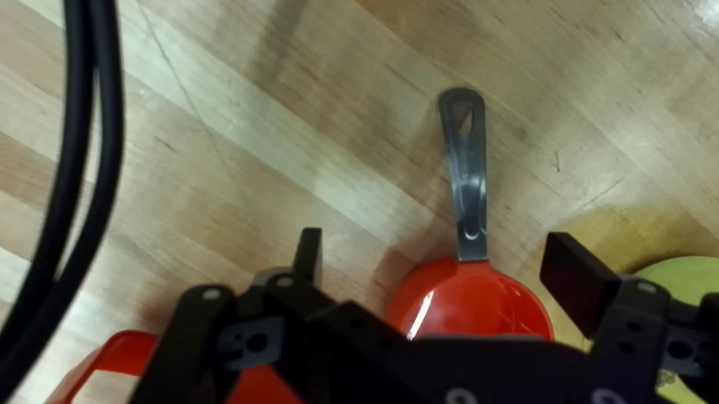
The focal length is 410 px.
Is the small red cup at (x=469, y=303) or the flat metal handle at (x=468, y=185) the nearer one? The flat metal handle is in front.
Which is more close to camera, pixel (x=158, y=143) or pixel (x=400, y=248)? Pretty sure it's pixel (x=158, y=143).
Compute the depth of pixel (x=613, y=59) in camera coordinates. Approximately 18.7 cm.
